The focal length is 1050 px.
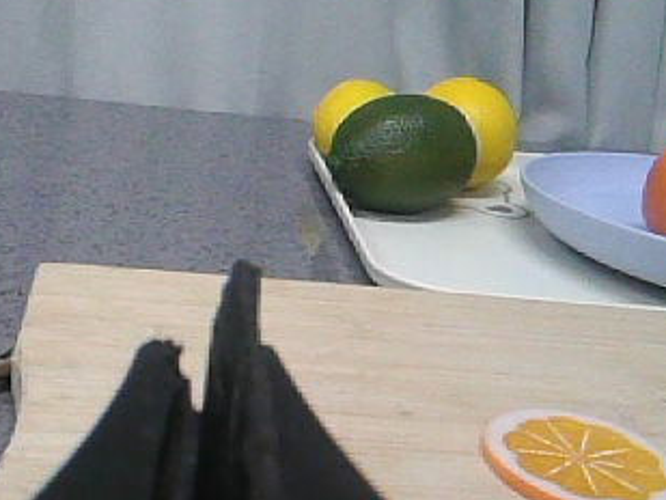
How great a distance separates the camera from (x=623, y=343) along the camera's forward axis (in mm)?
427

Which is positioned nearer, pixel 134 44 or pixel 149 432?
pixel 149 432

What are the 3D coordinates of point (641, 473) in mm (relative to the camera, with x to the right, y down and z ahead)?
(88, 64, 325)

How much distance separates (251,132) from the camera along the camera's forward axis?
73.1cm

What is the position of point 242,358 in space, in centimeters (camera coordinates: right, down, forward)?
(-1.0, 1.2, 11.5)

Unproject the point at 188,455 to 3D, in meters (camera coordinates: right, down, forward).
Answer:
(-0.015, 0.021, 0.110)

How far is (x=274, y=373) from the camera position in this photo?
0.11 metres

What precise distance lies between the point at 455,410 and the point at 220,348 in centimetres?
22.9

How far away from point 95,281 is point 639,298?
0.865ft

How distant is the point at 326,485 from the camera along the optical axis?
9.0 centimetres

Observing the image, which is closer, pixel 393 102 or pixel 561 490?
pixel 561 490

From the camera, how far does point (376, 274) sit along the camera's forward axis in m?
0.47

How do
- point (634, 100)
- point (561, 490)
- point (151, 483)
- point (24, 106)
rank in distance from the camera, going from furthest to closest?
point (634, 100) > point (24, 106) > point (561, 490) > point (151, 483)

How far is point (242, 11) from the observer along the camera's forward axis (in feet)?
2.48

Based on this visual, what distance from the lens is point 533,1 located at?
79.5 cm

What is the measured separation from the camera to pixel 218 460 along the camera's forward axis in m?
0.11

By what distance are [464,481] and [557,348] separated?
116mm

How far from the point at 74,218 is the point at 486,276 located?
20.1 cm

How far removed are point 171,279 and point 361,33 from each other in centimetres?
41.5

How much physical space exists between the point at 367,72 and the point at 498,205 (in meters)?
0.20

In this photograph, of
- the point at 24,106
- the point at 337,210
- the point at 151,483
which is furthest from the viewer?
the point at 24,106

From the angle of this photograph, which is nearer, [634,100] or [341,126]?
[341,126]

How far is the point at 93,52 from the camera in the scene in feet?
2.44
